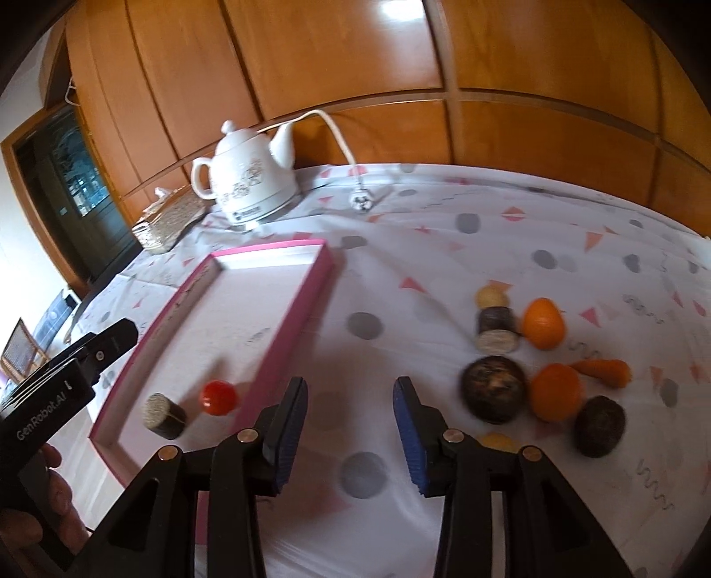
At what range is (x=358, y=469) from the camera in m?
0.147

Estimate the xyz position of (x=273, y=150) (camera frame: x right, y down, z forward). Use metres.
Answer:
(-0.122, -0.260, 0.379)

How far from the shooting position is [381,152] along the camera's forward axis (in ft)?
1.393

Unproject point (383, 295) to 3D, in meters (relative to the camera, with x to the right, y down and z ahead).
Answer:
(0.030, -0.013, 0.242)

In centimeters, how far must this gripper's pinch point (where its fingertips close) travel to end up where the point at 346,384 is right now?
6.4

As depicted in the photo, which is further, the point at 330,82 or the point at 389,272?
the point at 330,82

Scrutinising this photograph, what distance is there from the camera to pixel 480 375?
15.2 centimetres

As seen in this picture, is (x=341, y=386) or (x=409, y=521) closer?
(x=409, y=521)

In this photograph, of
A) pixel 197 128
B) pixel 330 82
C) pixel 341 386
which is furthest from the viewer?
pixel 197 128

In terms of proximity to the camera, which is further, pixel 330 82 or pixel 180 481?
pixel 330 82

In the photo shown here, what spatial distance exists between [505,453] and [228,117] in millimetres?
706

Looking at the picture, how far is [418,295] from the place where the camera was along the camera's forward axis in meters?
0.236

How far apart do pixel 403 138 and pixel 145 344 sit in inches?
18.99

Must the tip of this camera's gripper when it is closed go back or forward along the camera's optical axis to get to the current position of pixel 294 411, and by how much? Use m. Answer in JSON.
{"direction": "back", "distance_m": 0.038}

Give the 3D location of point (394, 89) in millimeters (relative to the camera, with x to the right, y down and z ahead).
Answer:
(72, -350, 326)

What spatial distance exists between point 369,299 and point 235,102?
1.801 feet

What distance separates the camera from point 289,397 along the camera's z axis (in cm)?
9.8

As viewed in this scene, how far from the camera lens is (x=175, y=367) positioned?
240 millimetres

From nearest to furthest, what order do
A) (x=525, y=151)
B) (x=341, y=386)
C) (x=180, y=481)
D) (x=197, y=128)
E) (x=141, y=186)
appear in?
(x=180, y=481), (x=341, y=386), (x=525, y=151), (x=197, y=128), (x=141, y=186)

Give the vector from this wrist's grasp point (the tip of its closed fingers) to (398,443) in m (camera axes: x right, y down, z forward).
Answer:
(0.030, 0.046, 0.024)

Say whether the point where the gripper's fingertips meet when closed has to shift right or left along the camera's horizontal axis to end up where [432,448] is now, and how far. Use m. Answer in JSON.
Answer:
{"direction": "right", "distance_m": 0.023}

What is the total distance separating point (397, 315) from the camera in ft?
0.739

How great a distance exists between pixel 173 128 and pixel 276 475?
873mm

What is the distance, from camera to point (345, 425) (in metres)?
0.169

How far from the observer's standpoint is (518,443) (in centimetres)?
13.3

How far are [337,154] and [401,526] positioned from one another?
540mm

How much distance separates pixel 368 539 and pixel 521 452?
4.31 inches
